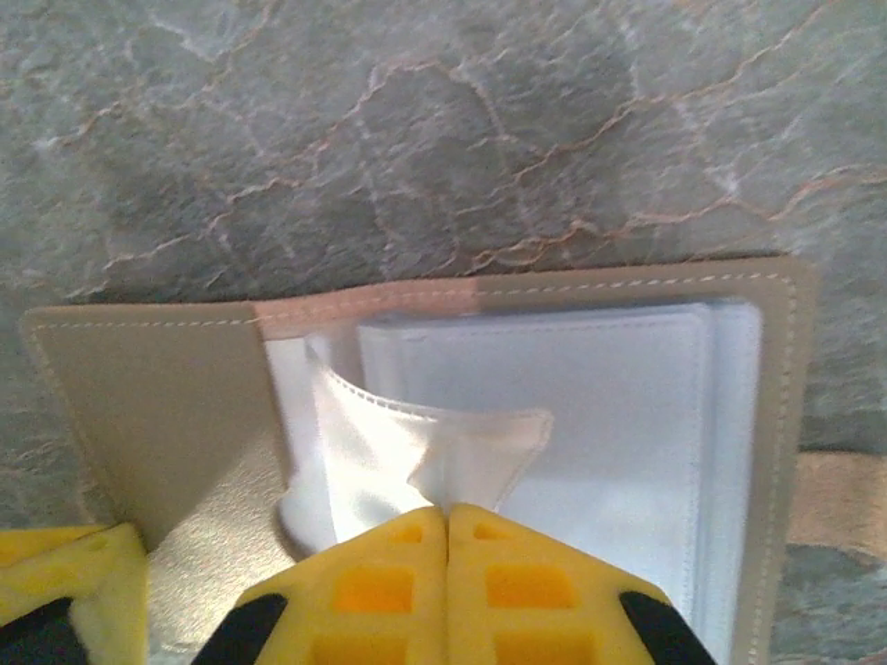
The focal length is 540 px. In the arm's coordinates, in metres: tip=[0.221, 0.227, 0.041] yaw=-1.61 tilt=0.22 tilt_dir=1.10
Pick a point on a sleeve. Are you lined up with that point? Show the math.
Sleeve: at (417, 437)
Going straight down, the gripper lands at: (471, 460)
Error right in the picture ≈ -0.011 m
Error up in the picture ≈ 0.004 m
Picture right, in the arm's axes = (cos(yaw), sin(yaw)) = (cos(-1.61), sin(-1.61)) = (-0.039, -0.999)
Picture up, in the arm's axes = (-sin(yaw), cos(yaw)) = (0.999, -0.039)
Move = error right × picture right + error up × picture up = -0.011 × (-0.039, -0.999) + 0.004 × (0.999, -0.039) = (0.004, 0.011) m
Target = tip + move = (0.221, 0.227) + (0.004, 0.011) = (0.225, 0.238) m
Distance to move = √(0.004² + 0.011²) = 0.012 m
Lined up (within 0.02 m)? 0.012 < 0.02, so yes
